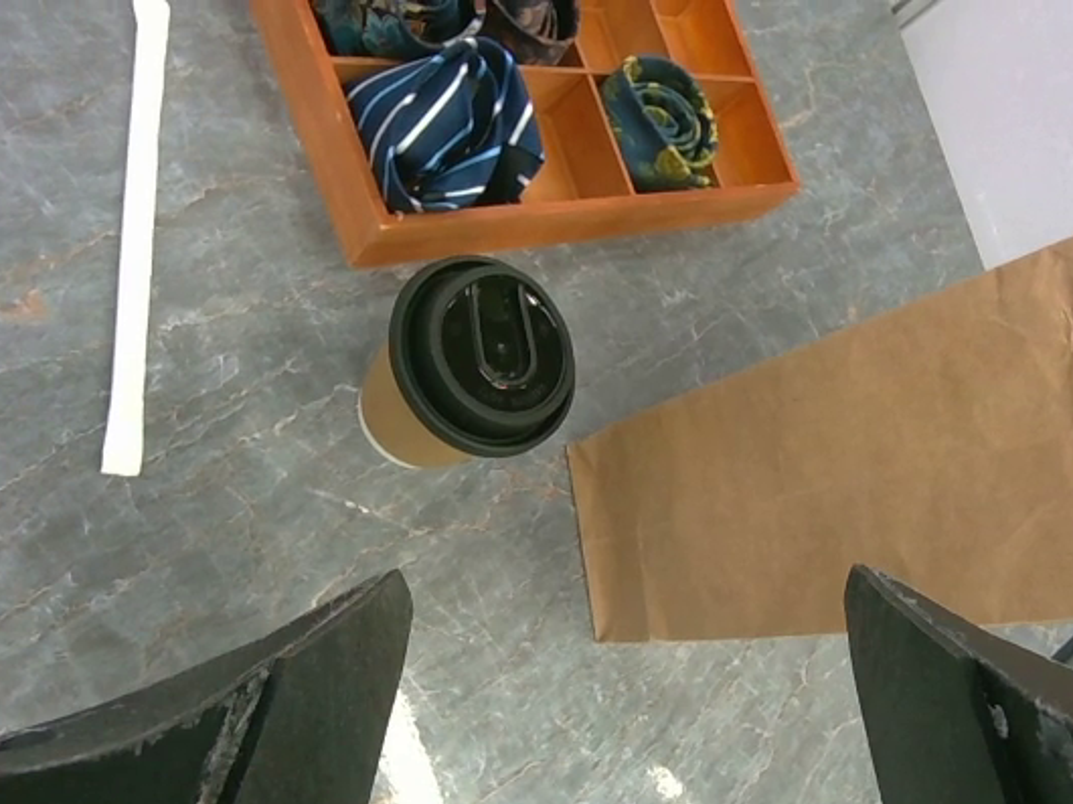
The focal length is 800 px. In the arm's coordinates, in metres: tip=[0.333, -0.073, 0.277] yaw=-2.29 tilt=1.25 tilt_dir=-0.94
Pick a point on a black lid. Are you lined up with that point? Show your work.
Black lid: pixel (480, 343)
Going straight down, the gripper lands at: (299, 676)
Gap right in the picture ≈ 0.034 m
Gap up in the picture ≈ 0.131 m
Picture right, in the arm's axes = (cos(yaw), sin(yaw)) = (cos(-2.29), sin(-2.29)) = (-0.659, -0.752)
Picture up, in the arm's axes = (-sin(yaw), cos(yaw)) = (0.752, -0.659)
Move = gap right · picture right + gap up · picture up = 0.034 · (-0.659, -0.752) + 0.131 · (0.752, -0.659) = (0.076, -0.112) m
Goal = tip + move = (0.333, -0.073) + (0.076, -0.112) = (0.409, -0.185) m
Distance to move = √(0.076² + (-0.112)²) = 0.135 m
Lined up (within 0.02 m)? 0.135 ≥ 0.02, so no
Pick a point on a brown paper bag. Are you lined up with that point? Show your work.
Brown paper bag: pixel (978, 444)
Going straight down, the gripper lands at: (299, 676)
Gap right in the picture ≈ 0.159 m
Gap up in the picture ≈ 0.069 m
Picture right, in the arm's axes = (cos(yaw), sin(yaw)) = (cos(-2.29), sin(-2.29)) = (-0.659, -0.752)
Picture up, in the arm's axes = (-sin(yaw), cos(yaw)) = (0.752, -0.659)
Move = gap right · picture right + gap up · picture up = 0.159 · (-0.659, -0.752) + 0.069 · (0.752, -0.659) = (-0.053, -0.165) m
Goal = tip + move = (0.333, -0.073) + (-0.053, -0.165) = (0.280, -0.238) m
Distance to move = √((-0.053)² + (-0.165)²) = 0.173 m
Lined up (within 0.02 m)? 0.173 ≥ 0.02, so no
